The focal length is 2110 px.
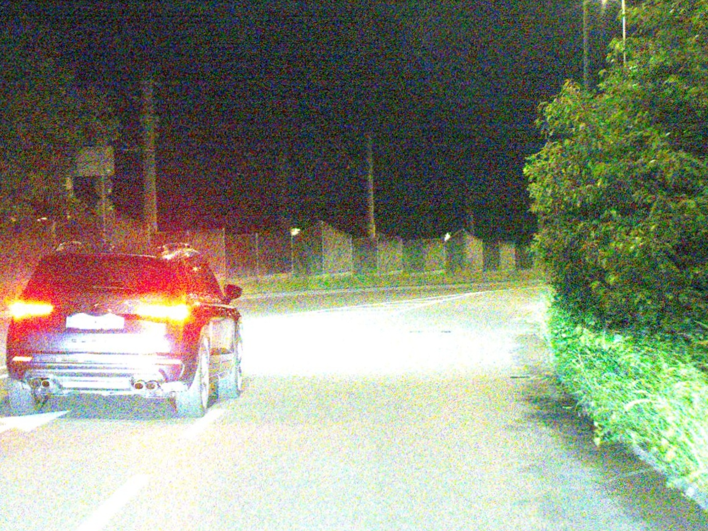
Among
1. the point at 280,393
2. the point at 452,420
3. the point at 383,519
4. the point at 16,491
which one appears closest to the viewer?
the point at 383,519

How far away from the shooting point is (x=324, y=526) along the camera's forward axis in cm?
1193

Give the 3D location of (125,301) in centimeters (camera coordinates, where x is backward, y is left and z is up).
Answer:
(-1808, 197, -31)

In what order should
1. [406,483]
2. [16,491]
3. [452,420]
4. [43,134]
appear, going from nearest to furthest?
[16,491]
[406,483]
[452,420]
[43,134]

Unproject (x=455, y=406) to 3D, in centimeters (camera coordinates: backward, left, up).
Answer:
(-2179, -105, -145)

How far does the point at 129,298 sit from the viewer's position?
17926 millimetres

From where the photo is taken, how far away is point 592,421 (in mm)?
19856

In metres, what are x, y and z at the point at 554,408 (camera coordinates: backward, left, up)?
(-21.87, -2.07, -1.47)

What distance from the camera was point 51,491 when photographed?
1334 centimetres

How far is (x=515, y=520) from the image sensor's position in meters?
12.4

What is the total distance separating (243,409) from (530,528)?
344 inches

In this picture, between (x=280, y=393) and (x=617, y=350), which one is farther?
(x=280, y=393)

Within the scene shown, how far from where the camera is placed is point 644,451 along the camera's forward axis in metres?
15.8

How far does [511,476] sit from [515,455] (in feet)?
4.50

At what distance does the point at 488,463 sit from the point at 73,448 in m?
3.20

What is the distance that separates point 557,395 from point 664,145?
19.0 feet

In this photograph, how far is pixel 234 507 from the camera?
12745 millimetres

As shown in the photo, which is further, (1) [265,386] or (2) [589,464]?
(1) [265,386]

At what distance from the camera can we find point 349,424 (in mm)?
19146

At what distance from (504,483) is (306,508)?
208 cm

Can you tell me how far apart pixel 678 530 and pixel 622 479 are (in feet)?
8.94

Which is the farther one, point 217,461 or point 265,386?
point 265,386

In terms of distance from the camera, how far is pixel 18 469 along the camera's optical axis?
47.7 feet
